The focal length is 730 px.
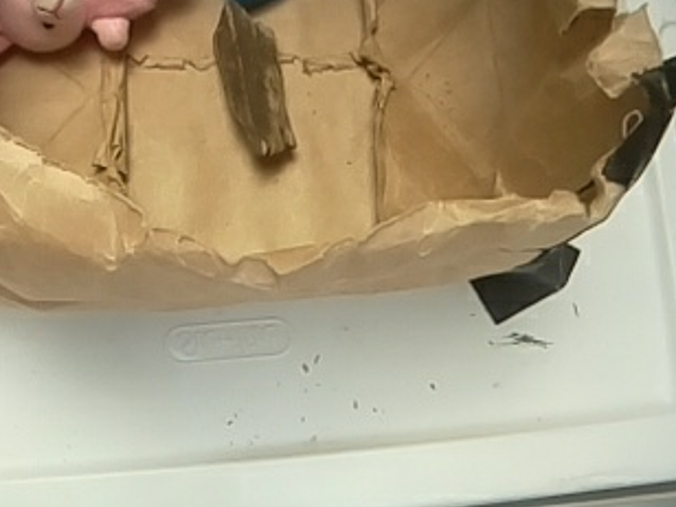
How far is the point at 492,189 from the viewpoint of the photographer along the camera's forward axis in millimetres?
317

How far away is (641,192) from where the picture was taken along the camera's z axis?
0.334 m

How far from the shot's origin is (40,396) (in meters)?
0.268

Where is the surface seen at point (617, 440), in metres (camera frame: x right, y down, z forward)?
(0.112, 0.074, 0.308)

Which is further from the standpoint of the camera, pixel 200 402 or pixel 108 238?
pixel 200 402

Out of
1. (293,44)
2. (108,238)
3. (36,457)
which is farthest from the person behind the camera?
(293,44)

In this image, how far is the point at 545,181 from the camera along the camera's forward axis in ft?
0.852

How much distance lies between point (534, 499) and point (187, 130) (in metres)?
0.204

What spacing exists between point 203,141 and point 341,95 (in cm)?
6.1

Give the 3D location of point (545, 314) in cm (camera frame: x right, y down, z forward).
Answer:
(8.4, 2.5, 31.4)

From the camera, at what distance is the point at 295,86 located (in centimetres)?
31.5

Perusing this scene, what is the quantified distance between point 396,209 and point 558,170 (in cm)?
7.2

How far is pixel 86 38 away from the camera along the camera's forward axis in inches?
11.71

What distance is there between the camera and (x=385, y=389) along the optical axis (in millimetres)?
295

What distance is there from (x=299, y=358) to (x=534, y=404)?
96 millimetres

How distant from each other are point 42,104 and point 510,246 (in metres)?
0.199

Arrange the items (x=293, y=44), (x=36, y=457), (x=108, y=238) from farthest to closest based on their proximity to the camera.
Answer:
1. (x=293, y=44)
2. (x=36, y=457)
3. (x=108, y=238)

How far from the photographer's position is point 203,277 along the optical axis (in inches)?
6.54

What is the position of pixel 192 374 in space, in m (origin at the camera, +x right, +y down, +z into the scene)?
(-0.056, 0.047, 0.281)

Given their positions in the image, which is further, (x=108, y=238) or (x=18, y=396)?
(x=18, y=396)

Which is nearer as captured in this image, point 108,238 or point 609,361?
point 108,238

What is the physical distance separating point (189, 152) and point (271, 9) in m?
0.071

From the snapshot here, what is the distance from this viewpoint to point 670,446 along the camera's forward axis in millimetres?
311
